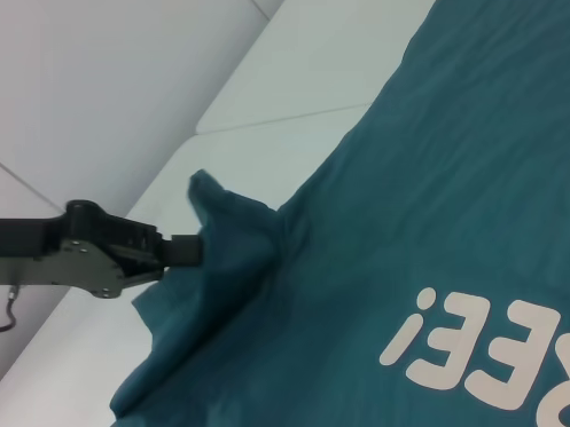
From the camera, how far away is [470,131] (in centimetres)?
47.3

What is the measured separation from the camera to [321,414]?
393 millimetres

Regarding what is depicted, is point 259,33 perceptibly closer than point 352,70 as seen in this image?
No

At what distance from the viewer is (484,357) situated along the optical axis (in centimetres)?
34.0

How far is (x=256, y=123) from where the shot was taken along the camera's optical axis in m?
0.765

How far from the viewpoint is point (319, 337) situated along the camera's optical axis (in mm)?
441

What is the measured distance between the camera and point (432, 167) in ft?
1.558

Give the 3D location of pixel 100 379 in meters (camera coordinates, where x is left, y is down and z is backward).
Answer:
(0.163, 0.148, -0.625)

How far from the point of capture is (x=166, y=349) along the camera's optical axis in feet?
1.697

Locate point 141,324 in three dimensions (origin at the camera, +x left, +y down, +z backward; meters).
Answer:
(0.131, 0.102, -0.640)

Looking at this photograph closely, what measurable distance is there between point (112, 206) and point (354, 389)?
0.590 meters

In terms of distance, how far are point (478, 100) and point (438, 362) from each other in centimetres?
21.4

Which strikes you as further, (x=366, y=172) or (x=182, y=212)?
(x=182, y=212)

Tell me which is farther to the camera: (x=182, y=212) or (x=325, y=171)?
(x=182, y=212)

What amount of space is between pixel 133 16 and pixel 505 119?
1.927 ft

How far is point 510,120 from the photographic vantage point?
1.475 feet

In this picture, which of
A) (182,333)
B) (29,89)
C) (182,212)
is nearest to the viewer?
(182,333)

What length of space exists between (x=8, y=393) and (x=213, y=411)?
0.387 meters

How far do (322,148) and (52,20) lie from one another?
421 millimetres

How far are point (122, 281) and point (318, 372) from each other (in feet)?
0.485

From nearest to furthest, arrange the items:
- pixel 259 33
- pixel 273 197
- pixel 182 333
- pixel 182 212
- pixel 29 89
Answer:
1. pixel 182 333
2. pixel 273 197
3. pixel 182 212
4. pixel 29 89
5. pixel 259 33

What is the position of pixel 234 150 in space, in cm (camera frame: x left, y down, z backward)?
(5.5, -6.8, -75.7)

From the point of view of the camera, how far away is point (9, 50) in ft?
2.712
